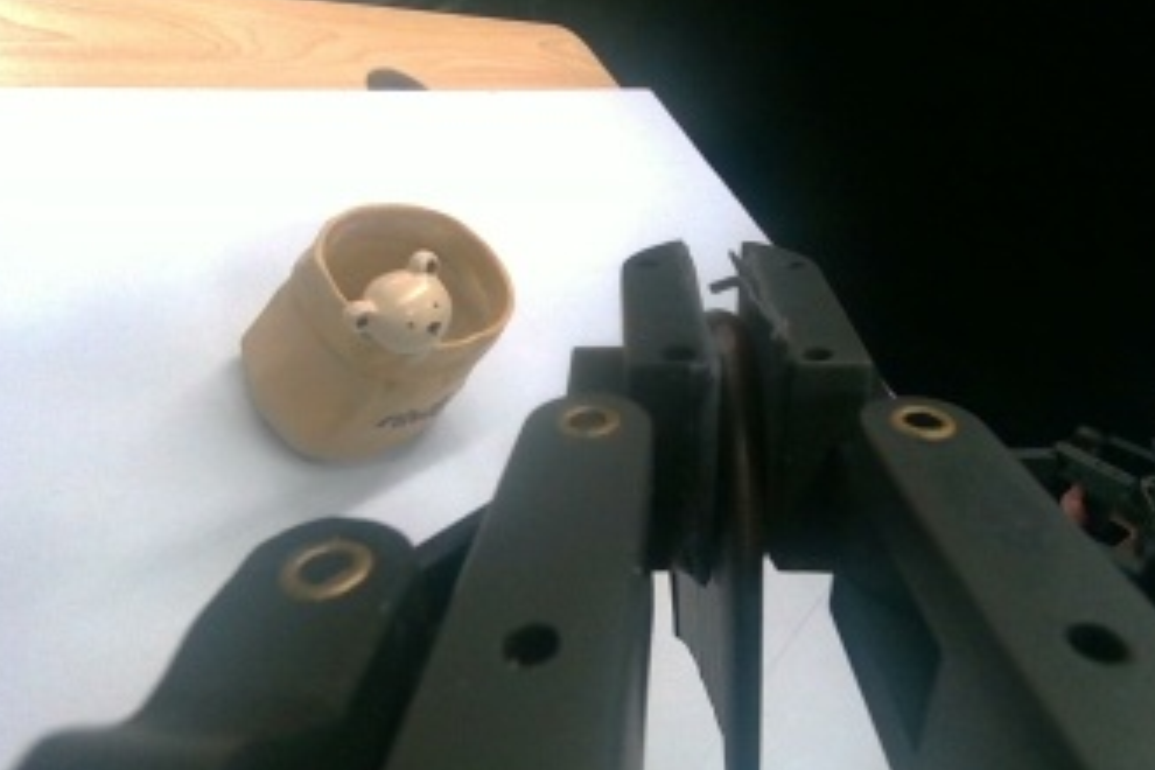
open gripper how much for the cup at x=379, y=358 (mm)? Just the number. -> 72
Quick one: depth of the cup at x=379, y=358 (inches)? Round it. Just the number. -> 10
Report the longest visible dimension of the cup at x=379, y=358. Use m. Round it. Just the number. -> 0.11
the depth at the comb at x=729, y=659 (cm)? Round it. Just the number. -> 10
